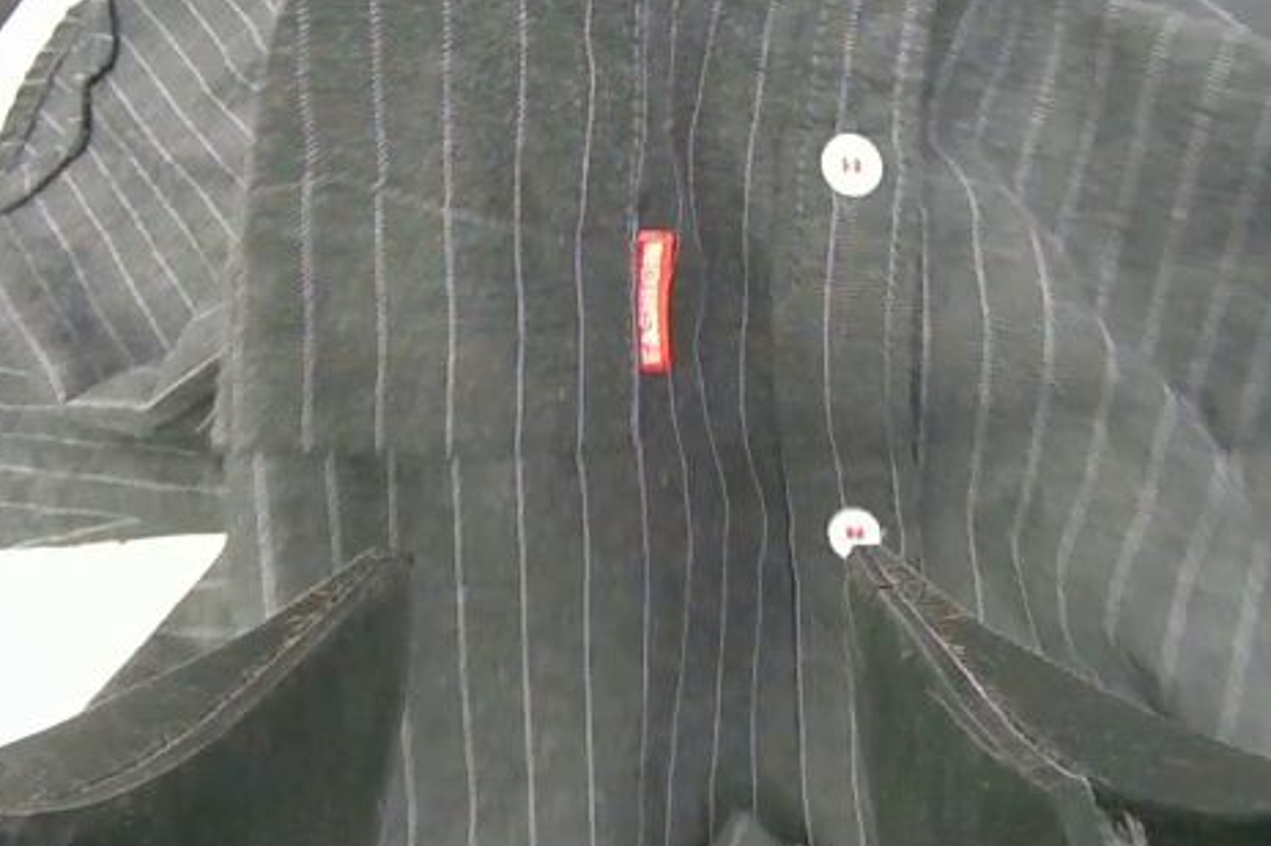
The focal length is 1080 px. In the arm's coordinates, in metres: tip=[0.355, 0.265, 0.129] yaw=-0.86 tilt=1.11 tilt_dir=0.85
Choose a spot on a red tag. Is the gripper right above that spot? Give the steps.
Red tag: pixel (653, 299)
Where the gripper would land: (764, 614)
Error right in the image ≈ -0.007 m
Error up in the image ≈ 0.055 m
Image right, in the arm's axes = (cos(yaw), sin(yaw)) = (cos(-0.86), sin(-0.86)) = (0.652, -0.758)
Image up, in the arm's axes = (-sin(yaw), cos(yaw)) = (0.758, 0.652)
Move = error right × image right + error up × image up = -0.007 × (0.652, -0.758) + 0.055 × (0.758, 0.652) = (0.037, 0.041) m
Target = tip + move = (0.355, 0.265) + (0.037, 0.041) = (0.392, 0.306) m
Distance to move = √(0.037² + 0.041²) = 0.055 m
Lined up (within 0.02 m)? 0.055 ≥ 0.02, so no
